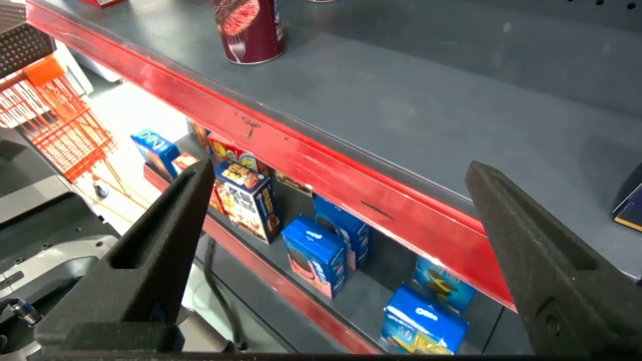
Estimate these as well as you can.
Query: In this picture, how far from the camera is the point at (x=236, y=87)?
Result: 32.1 cm
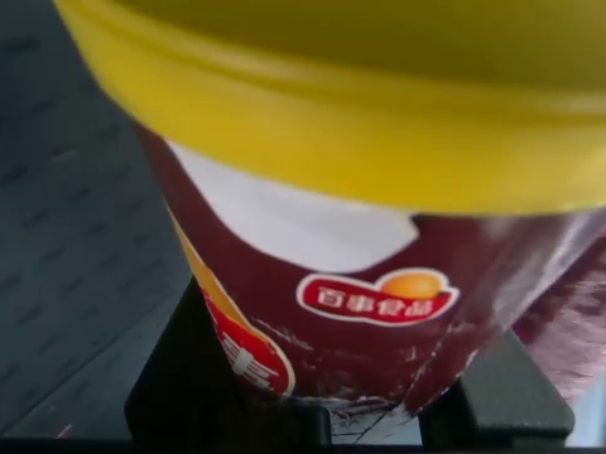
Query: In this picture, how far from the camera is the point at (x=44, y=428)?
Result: 24.1 cm
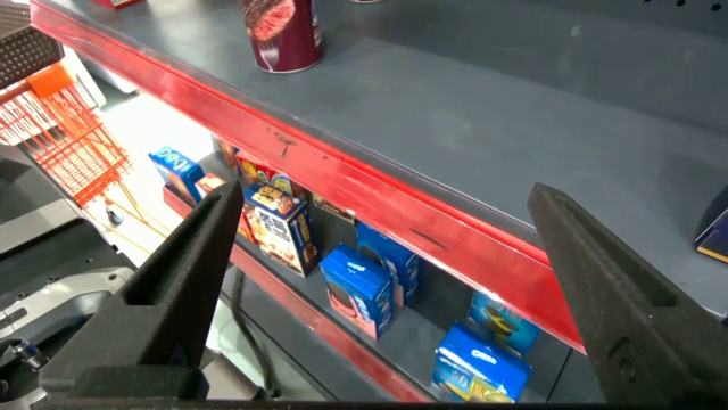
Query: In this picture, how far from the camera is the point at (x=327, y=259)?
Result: 52.0 cm
